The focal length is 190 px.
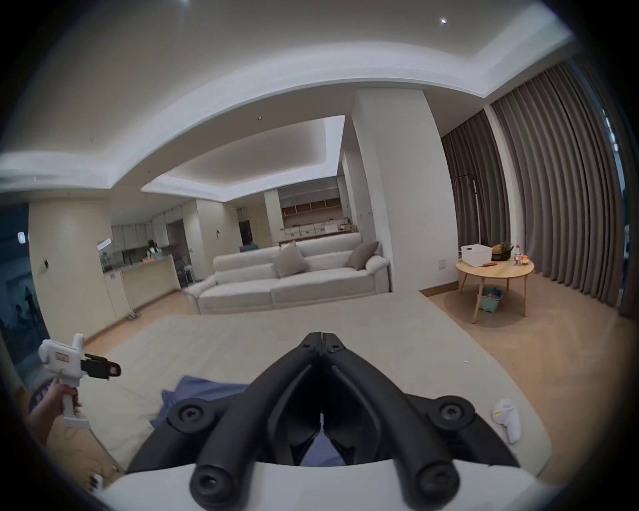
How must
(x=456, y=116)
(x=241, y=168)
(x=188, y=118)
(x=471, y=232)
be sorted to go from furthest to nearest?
(x=241, y=168), (x=471, y=232), (x=456, y=116), (x=188, y=118)

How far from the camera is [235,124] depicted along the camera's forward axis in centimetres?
176.8

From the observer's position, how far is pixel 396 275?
5.938 feet

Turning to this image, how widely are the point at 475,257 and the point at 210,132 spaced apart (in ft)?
10.23

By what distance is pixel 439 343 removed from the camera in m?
0.55

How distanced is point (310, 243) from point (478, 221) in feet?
9.55

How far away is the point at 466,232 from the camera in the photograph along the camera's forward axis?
2833 millimetres

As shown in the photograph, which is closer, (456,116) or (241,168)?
(456,116)

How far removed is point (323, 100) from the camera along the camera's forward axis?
1650mm

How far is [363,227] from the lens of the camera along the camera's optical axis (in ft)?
12.18

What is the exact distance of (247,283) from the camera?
8.096 ft

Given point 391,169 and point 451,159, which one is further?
point 451,159

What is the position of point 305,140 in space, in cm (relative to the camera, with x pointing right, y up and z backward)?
(-26.3, 217.4, -314.8)

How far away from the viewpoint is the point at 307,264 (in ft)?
8.12

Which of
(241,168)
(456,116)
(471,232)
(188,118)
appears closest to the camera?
(188,118)

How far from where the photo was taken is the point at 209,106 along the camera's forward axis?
141.9 centimetres

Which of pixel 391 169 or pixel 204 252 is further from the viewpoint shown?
pixel 204 252

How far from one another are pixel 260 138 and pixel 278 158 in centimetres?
106.1

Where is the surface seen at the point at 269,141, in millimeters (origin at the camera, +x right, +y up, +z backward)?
(-887, 2021, -2888)

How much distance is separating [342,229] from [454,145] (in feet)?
9.61

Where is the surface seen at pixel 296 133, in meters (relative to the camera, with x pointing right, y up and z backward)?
(-0.397, 2.094, -2.789)

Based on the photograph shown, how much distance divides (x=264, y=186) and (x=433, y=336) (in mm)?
5532

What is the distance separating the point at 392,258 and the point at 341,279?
56.9cm
